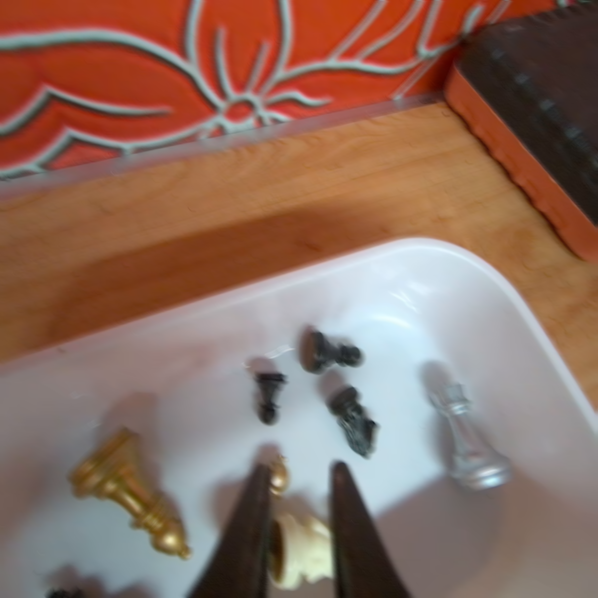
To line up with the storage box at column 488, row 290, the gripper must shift right.
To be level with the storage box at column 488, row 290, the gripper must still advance 7.9 cm.
